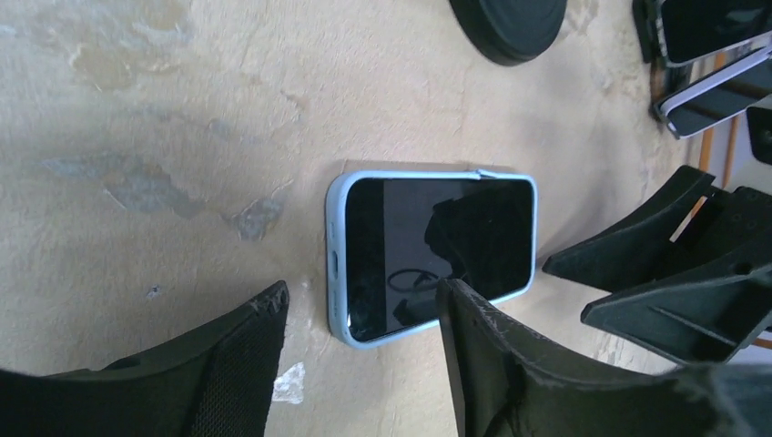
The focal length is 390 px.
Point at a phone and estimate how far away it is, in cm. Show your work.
Pixel: (427, 227)
Edges: (431, 172), (431, 325)
Size in the image = 325 - 172 = 153 px
Actual size: about 7.5 cm
Depth = focal length * actual size / size in the image = 390 * 7.5 / 153 = 19.1 cm
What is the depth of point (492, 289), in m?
0.227
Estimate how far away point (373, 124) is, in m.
0.175
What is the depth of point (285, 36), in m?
0.145
